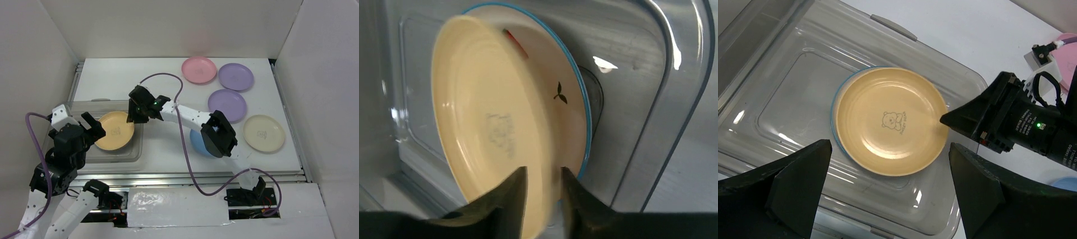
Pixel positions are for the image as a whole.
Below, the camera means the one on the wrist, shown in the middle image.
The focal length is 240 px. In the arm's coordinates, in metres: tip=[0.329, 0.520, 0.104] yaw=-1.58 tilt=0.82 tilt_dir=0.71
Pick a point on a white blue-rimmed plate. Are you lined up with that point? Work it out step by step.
White blue-rimmed plate: pixel (550, 65)
Spot straight below the gripper: (580, 152)
Gap right in the picture ≈ -0.025 m
Gap up in the picture ≈ 0.065 m
Picture right, in the arm's axes = (cos(yaw), sin(yaw)) = (cos(-1.58), sin(-1.58)) = (-0.009, -1.000)
Picture up, in the arm's axes = (-sin(yaw), cos(yaw)) = (1.000, -0.009)
Move = gap right × picture right + gap up × picture up = -0.025 × (-0.009, -1.000) + 0.065 × (1.000, -0.009) = (0.065, 0.024) m
New position = tip + move = (0.329, 0.520) + (0.065, 0.024) = (0.394, 0.544) m
Distance to move = √(0.065² + 0.024²) = 0.069 m
Lined up (within 0.02 m)? 0.069 ≥ 0.02, so no
